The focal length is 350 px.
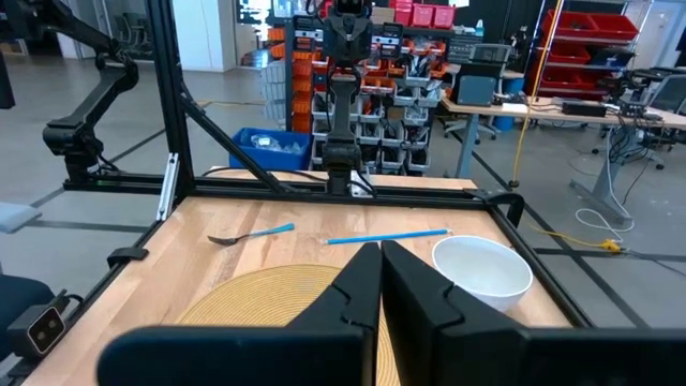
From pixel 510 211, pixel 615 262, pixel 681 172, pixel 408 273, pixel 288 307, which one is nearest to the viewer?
pixel 408 273

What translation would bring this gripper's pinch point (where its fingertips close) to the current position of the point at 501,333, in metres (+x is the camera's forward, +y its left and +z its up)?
(-0.070, -0.007, 0.002)

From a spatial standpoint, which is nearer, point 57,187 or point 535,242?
point 535,242

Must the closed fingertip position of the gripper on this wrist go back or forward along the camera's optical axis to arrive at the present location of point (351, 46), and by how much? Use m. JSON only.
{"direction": "forward", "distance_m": 0.426}

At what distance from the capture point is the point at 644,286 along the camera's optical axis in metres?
1.898

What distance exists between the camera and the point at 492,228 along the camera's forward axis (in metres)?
0.760

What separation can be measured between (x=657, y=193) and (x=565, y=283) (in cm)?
196.4

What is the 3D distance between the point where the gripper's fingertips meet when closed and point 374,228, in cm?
62.9

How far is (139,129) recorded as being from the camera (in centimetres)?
355.3

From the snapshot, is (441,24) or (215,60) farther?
(215,60)

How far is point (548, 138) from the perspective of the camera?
4.280 meters

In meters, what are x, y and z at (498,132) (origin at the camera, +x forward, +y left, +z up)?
(4.227, -1.893, 0.755)

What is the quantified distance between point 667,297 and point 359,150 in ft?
6.852

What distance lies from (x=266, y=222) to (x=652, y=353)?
28.56 inches

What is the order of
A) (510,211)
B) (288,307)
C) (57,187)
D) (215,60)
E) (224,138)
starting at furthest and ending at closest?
(215,60) > (57,187) > (510,211) > (224,138) > (288,307)

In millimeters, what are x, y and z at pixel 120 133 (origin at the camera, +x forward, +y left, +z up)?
(3406, 2233, 601)

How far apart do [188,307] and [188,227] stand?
22.8 cm

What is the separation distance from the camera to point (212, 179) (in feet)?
2.814

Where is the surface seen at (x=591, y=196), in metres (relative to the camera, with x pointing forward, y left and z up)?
(2.758, -1.987, -0.023)

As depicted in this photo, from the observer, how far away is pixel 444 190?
2.911 feet

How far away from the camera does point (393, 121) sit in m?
2.349

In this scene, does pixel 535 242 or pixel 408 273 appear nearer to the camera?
pixel 408 273

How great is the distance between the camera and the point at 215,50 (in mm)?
5132

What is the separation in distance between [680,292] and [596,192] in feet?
3.460

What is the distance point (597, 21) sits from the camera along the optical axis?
160.14 inches

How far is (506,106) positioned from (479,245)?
2.009 m

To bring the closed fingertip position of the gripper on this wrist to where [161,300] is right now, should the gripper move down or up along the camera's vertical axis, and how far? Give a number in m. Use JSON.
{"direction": "down", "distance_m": 0.143}
